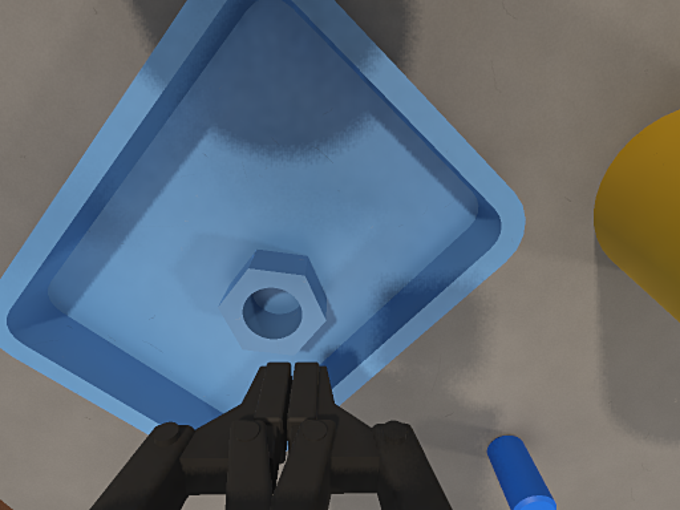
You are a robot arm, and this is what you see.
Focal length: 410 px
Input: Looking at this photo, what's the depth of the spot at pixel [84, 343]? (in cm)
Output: Its depth is about 15.4 cm.
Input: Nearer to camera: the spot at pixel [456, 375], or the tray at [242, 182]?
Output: The tray at [242, 182] is the nearer one.
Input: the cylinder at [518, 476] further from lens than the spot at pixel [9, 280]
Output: yes
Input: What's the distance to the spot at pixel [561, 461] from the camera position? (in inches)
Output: The camera is 7.7 in from the spot at pixel [561, 461].
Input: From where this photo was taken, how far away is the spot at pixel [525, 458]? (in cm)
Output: It's about 17.6 cm away.
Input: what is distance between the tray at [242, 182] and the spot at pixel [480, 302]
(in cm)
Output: ~10.2 cm
